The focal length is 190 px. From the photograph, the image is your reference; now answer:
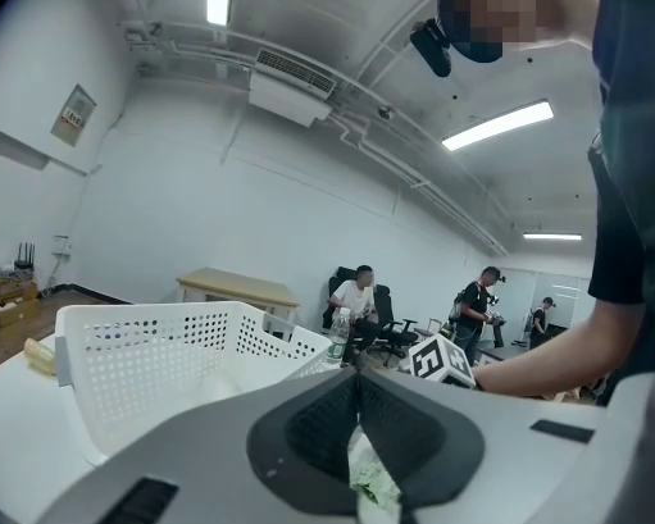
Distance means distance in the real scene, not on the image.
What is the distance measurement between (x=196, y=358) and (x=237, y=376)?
0.111m

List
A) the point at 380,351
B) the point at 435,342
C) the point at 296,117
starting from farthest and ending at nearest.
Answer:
1. the point at 380,351
2. the point at 296,117
3. the point at 435,342

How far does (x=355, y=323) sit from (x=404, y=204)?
2.224 m

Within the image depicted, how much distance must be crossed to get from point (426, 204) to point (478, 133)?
2.004 meters

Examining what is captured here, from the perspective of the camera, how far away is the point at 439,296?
11.986 feet

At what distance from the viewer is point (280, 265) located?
8.411ft

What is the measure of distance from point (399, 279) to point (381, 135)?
2417mm

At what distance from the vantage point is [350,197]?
2.836m

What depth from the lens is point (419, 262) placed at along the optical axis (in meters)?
3.386

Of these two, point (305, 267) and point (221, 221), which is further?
point (305, 267)

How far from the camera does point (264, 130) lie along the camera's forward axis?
7.699ft

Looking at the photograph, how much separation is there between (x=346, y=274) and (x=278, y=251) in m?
0.993

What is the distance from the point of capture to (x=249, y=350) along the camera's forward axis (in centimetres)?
40.4

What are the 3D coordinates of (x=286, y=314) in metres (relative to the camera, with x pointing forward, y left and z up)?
(2.529, 0.558, -0.699)

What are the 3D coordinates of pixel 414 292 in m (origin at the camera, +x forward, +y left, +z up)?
(3.389, -1.646, -0.577)

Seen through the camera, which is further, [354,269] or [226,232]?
[354,269]

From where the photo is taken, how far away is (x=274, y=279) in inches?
100.49

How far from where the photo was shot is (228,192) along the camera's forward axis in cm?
227.7

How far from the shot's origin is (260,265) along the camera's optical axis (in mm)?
2484

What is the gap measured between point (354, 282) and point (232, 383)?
6.993 feet

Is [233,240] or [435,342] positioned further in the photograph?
[233,240]

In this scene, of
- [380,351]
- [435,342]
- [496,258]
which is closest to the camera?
[435,342]

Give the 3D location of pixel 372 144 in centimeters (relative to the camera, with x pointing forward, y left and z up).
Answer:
(223.7, -53.8, 152.2)
